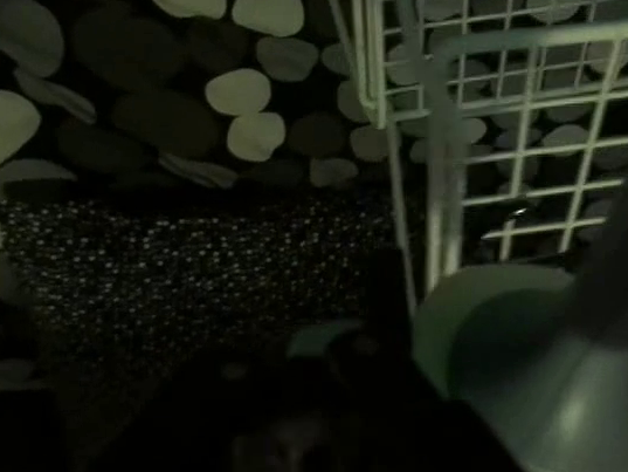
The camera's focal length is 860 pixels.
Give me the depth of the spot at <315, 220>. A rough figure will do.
around 0.80 m
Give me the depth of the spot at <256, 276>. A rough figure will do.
around 0.80 m
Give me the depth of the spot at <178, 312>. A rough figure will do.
around 0.80 m
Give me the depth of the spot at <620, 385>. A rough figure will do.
around 0.15 m
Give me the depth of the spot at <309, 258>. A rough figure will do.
around 0.80 m
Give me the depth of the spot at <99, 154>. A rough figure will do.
around 0.76 m
